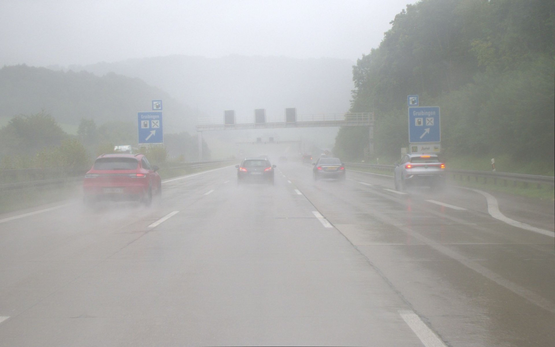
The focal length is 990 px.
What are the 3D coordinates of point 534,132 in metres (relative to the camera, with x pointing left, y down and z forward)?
(-12.32, -1.80, 47.20)

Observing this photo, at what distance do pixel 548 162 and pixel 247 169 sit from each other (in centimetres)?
1635

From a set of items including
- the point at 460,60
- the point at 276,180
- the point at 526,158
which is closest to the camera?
the point at 276,180

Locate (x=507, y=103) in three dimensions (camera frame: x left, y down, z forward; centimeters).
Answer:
(-1275, -365, 5455)

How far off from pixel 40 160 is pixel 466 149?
48.7m

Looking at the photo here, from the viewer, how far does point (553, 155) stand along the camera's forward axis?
48490mm

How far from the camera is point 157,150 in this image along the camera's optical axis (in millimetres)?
77519

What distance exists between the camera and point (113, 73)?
7683cm

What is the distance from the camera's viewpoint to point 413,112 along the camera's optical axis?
3038 inches

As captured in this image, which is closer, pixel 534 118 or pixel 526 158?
pixel 534 118

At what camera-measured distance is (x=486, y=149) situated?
7647 cm

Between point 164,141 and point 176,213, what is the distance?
18.6 feet

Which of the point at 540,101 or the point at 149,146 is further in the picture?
the point at 149,146

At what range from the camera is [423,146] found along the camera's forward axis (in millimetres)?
77086

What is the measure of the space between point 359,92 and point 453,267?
15348mm

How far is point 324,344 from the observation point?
798cm

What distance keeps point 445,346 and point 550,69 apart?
4177 cm

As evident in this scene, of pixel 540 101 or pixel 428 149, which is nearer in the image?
pixel 540 101

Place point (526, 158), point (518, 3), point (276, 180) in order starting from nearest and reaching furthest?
point (276, 180), point (526, 158), point (518, 3)

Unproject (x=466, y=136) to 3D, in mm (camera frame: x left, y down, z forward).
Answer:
(-14827, -2539, 76759)

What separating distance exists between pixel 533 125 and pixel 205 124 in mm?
34714

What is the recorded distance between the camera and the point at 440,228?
77.1 m

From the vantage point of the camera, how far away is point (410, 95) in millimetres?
77182
